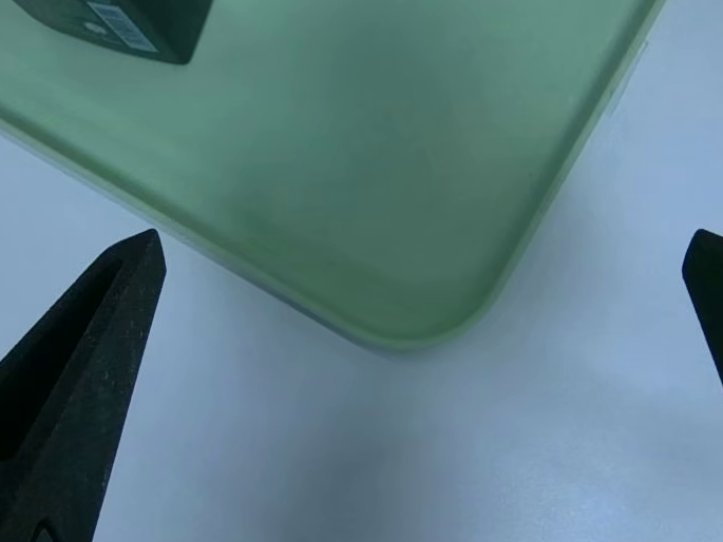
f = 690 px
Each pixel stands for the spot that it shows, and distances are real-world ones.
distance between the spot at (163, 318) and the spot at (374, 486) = 9.5 cm
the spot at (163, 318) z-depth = 24.4 cm
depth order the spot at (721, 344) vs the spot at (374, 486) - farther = the spot at (374, 486)
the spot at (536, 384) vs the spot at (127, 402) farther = the spot at (536, 384)
